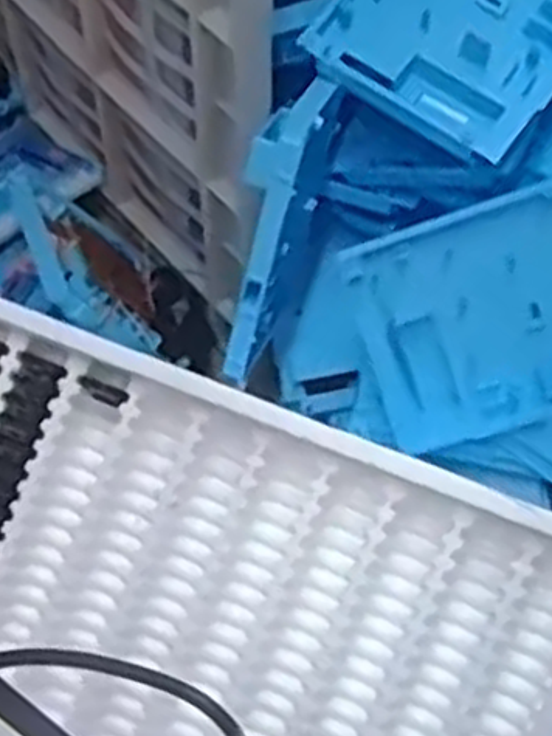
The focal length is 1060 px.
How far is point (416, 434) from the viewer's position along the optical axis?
2.062 feet

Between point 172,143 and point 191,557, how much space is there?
0.305 meters

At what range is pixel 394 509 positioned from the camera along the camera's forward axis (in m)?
0.486

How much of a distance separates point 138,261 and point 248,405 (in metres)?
0.345

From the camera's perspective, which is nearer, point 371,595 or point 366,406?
point 371,595

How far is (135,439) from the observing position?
512mm

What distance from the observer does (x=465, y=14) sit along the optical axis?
62.0 cm

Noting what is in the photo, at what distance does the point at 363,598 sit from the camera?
1.608 feet

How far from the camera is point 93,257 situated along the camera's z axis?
0.736 meters

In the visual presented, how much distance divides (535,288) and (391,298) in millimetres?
79

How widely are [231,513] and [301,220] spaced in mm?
242

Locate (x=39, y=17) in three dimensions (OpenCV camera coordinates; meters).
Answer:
(-0.169, -0.247, 0.785)

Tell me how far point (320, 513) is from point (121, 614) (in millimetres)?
110

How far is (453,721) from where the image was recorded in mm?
478

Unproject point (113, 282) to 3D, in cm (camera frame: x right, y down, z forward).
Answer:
(-11.2, -5.8, 74.1)

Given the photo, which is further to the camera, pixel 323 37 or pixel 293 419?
pixel 323 37

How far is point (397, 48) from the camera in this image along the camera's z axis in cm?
61.3

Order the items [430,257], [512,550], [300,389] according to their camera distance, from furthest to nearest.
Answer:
[300,389]
[430,257]
[512,550]

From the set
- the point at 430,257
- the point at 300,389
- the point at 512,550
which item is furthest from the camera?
the point at 300,389

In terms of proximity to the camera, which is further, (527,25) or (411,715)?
(527,25)

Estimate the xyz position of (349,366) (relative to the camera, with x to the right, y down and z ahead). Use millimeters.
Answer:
(48, 0, 692)

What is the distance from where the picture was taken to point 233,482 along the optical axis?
19.77 inches

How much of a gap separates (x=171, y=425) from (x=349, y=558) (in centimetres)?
10.7
